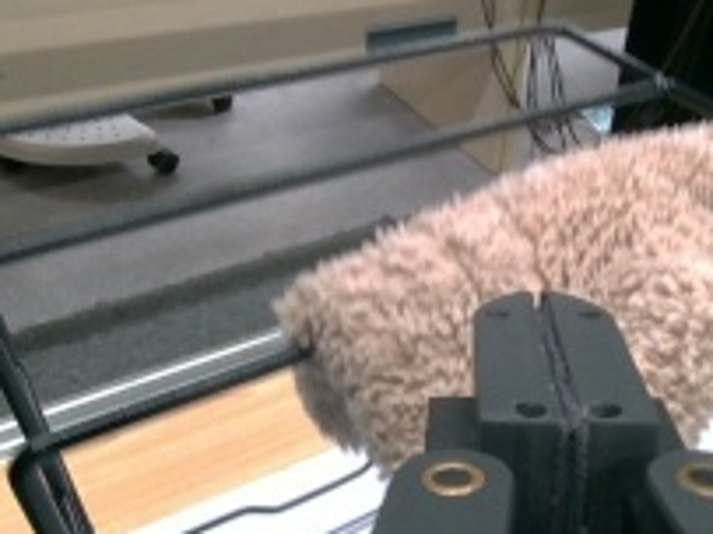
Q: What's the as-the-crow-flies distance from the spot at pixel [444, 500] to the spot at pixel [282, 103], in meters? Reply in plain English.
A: As the crow flies, the spot at pixel [444, 500] to the spot at pixel [282, 103] is 2.138 m.
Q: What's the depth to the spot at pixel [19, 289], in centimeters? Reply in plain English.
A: The distance between the lens and the spot at pixel [19, 289] is 150.9 cm.
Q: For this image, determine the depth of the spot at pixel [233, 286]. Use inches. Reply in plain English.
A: From the viewpoint of this photo, the spot at pixel [233, 286] is 60.5 in away.
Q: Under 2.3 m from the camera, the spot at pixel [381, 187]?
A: yes
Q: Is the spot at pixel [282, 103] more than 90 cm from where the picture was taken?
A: yes
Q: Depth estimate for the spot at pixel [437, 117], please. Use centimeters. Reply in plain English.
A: The distance from the camera to the spot at pixel [437, 117] is 203.1 cm.
